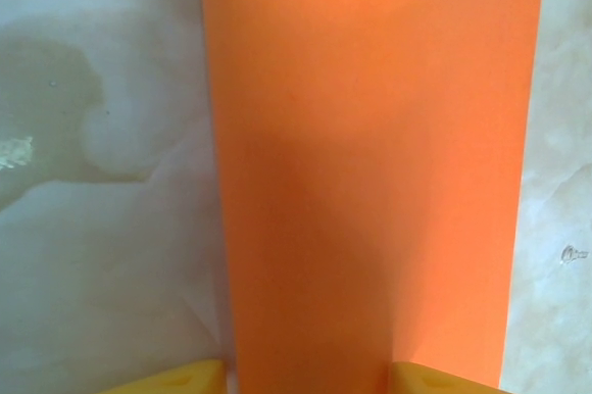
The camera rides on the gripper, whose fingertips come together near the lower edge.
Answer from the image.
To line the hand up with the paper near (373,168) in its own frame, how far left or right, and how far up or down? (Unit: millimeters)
right 15 mm; up 45 mm
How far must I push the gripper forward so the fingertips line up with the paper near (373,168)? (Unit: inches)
0.8 in
